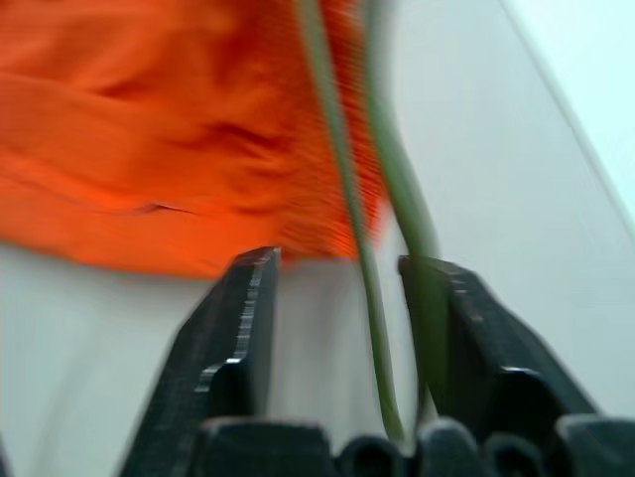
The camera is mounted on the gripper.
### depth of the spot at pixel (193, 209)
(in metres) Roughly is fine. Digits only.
0.16

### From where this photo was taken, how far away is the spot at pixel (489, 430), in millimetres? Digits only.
66

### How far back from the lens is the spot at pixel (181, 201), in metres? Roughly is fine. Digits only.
0.16

